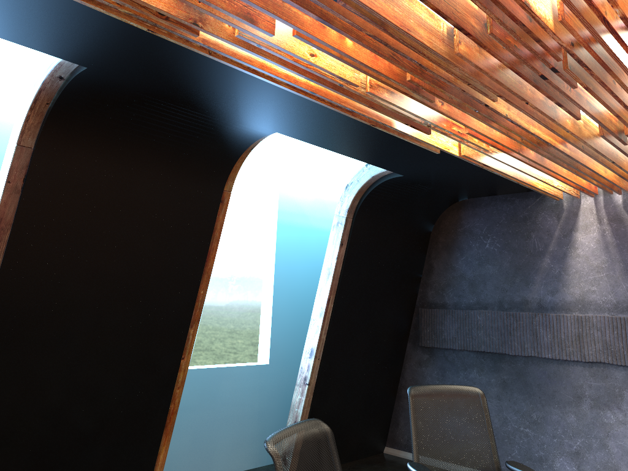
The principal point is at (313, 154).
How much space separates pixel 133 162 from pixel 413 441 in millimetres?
2727

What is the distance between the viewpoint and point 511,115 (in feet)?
11.4

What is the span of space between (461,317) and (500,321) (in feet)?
1.56

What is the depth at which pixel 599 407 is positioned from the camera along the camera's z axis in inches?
204

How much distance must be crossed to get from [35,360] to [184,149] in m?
1.78

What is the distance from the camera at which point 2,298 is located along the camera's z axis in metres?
3.49

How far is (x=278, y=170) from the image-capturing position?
267 inches

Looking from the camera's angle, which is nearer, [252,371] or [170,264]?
[170,264]

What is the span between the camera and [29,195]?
3541mm

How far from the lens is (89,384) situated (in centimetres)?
395

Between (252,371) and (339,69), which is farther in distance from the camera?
(252,371)

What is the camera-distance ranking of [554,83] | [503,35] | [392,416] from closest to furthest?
[503,35] < [554,83] < [392,416]

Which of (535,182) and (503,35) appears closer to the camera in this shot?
(503,35)

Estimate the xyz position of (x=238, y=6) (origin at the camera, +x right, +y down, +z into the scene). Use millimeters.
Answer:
(-327, -646, 2342)

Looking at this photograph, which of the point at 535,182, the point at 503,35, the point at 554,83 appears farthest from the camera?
the point at 535,182

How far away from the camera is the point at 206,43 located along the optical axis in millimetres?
2629

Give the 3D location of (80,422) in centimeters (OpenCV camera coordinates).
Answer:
(-171, 195, 393)

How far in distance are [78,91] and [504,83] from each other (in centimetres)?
261

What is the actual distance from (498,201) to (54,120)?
4.87 m

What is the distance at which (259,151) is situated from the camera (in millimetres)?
6607

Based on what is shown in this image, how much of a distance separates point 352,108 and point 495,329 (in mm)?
3887

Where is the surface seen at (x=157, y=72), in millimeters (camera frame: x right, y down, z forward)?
(-941, -497, 3231)

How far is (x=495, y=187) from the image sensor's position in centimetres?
597
